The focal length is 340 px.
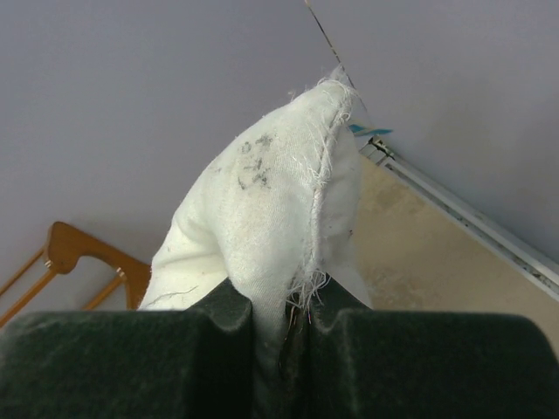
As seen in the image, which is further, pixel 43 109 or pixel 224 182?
pixel 43 109

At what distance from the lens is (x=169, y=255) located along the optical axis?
0.479ft

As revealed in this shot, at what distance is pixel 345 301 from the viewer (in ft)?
0.279

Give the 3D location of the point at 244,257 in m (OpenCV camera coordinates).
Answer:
(-0.011, 0.012, 0.092)

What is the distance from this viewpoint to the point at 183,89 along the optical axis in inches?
20.15

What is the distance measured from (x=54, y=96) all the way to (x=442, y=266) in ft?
1.879

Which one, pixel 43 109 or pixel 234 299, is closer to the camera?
pixel 234 299

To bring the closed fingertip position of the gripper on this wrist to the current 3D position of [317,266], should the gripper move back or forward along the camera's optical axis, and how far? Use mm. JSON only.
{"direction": "back", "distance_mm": 56}

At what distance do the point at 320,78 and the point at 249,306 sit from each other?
1.878 feet

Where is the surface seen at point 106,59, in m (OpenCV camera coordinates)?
(-0.240, -0.207, 0.454)

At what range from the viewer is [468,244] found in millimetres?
466

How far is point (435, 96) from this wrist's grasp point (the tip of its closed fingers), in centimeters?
33.8

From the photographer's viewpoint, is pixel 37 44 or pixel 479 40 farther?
pixel 37 44

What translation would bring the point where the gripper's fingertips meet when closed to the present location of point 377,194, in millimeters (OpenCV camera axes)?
(163, -51, 451)

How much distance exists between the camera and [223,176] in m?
0.110

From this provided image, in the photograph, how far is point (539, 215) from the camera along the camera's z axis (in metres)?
0.382

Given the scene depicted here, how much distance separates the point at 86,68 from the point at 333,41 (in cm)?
36.2

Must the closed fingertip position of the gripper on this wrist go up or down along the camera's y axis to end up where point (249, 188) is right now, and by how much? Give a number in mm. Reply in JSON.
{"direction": "up", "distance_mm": 23}

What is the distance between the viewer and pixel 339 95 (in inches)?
4.26

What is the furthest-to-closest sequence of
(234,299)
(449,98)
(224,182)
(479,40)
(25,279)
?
(25,279), (449,98), (479,40), (224,182), (234,299)

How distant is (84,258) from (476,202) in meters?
0.645

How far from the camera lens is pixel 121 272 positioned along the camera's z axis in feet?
1.892

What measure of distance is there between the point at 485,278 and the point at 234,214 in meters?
0.434

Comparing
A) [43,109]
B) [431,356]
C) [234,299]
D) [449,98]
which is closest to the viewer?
[431,356]

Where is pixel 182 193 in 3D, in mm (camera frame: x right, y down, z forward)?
(-179, -37, 601)

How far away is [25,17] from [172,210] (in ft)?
1.072

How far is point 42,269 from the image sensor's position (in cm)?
55.2
